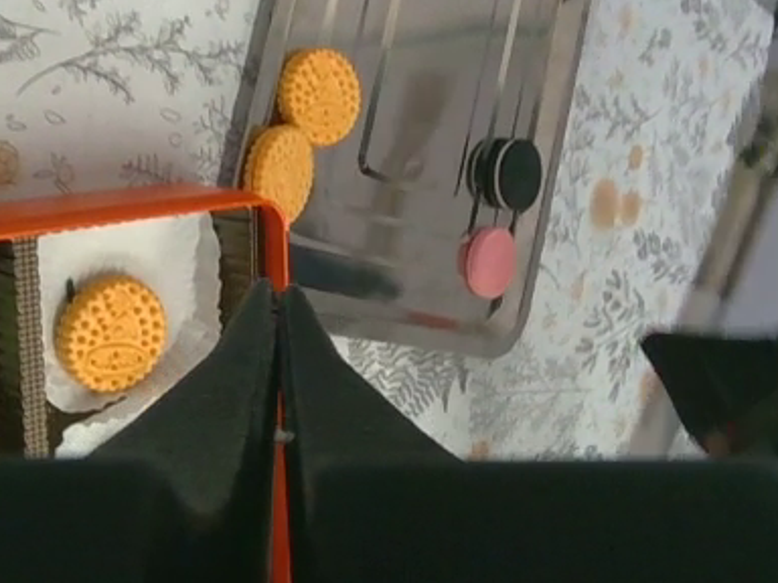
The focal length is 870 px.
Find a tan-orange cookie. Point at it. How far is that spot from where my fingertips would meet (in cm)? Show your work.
Where the fingertips would meet: at (281, 297), depth ~ 14.9 cm
Tan-orange cookie: at (114, 328), depth ~ 35.9 cm
Forward = object depth - fingertip depth = 35.9 - 14.9 = 21.0 cm
Right of the fingertips ~ -7.2 cm
Down from the fingertips ~ 4.0 cm
Distance = sqrt(forward**2 + right**2 + down**2) = sqrt(21.0**2 + (-7.2)**2 + 4.0**2) = 22.6 cm
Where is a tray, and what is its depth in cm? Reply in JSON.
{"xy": [458, 45], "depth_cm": 51.5}
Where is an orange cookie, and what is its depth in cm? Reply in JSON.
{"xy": [280, 152], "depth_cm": 40.2}
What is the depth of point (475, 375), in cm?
55.6
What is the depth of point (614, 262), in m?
0.662
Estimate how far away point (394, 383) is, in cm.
50.4
